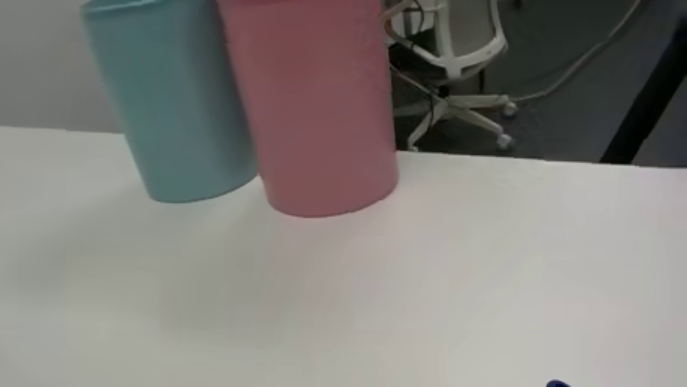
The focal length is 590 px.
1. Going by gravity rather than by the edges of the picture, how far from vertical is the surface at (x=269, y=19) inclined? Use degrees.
2 degrees
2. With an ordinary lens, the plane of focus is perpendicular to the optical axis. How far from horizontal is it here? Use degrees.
63 degrees
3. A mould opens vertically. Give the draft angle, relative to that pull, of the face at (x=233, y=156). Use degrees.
0 degrees
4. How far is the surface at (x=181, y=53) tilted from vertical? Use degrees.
2 degrees
